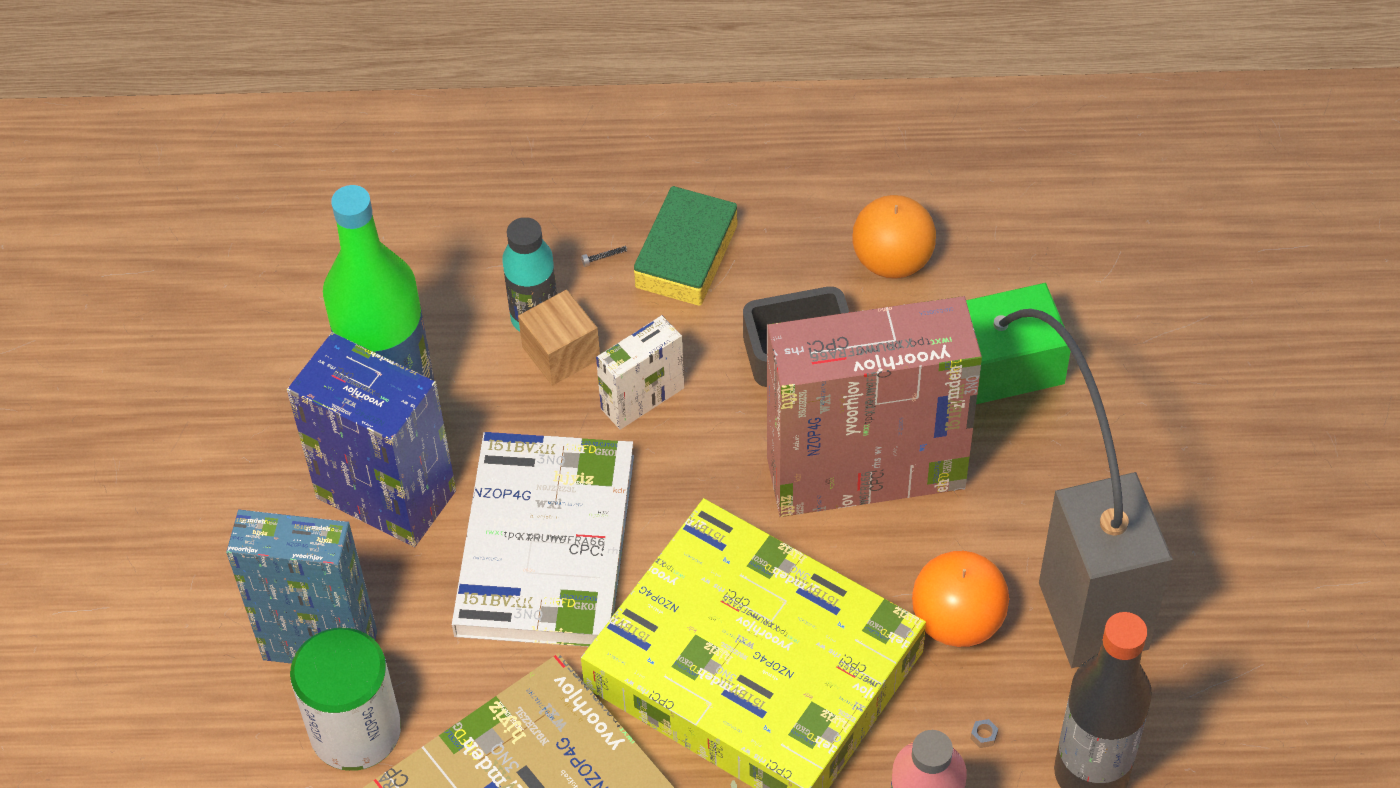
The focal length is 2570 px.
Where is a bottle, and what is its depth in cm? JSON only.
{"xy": [1106, 710], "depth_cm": 190.3}
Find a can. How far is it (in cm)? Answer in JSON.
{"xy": [346, 698], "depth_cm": 196.8}
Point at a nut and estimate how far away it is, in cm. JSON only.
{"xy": [984, 726], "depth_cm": 206.0}
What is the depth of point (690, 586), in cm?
208.3
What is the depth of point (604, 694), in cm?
207.8
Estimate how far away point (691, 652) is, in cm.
204.9
